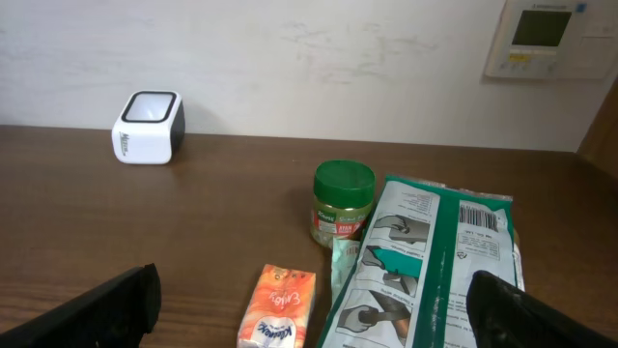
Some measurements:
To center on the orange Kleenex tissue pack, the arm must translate left.
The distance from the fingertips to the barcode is 281 mm.
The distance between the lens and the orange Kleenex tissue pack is 239 mm.
